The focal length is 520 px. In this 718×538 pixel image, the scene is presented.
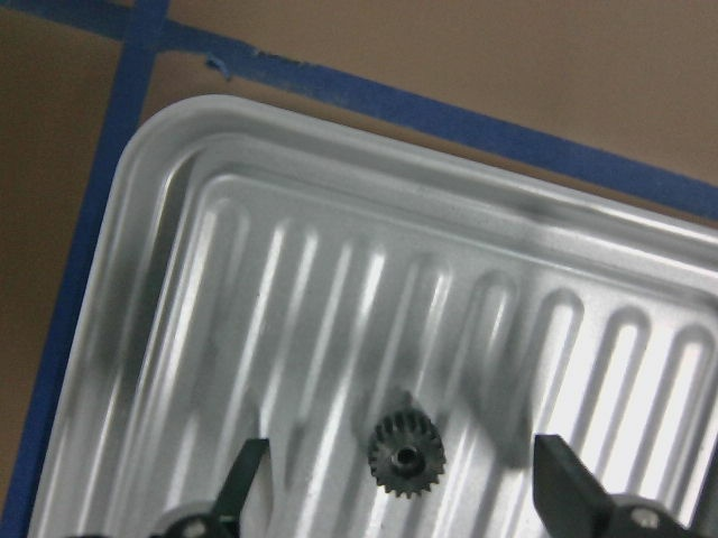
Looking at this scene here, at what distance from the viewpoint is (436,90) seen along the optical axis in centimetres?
15.2

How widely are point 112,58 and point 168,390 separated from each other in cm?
9.9

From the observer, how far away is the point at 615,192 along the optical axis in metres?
0.154

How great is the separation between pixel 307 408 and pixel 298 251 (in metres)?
0.047

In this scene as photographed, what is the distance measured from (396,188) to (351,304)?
3.6 cm

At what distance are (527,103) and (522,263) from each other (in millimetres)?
47

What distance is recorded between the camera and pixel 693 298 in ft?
0.504

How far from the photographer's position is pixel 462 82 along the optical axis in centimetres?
15.2

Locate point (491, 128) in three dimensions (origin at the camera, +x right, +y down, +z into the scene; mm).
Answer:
(38, -41, 153)

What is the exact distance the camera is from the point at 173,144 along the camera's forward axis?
0.475 ft

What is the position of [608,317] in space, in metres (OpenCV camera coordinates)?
(0.073, 0.014, 0.154)

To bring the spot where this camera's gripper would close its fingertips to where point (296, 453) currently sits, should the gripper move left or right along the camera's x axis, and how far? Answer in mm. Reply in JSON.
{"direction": "left", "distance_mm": 29}

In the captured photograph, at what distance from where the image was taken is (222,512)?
109 millimetres

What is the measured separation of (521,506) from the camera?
0.125 metres

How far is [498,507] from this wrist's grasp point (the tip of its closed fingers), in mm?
33

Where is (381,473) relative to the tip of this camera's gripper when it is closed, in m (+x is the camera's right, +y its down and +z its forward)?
(-0.006, -0.001, -0.015)

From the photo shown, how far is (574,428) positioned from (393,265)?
7.3 centimetres

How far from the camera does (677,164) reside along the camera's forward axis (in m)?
0.153

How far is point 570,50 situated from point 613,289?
0.232 ft

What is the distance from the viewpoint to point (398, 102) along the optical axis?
6.00 inches

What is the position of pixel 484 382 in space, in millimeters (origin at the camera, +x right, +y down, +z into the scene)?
(36, 34, 155)
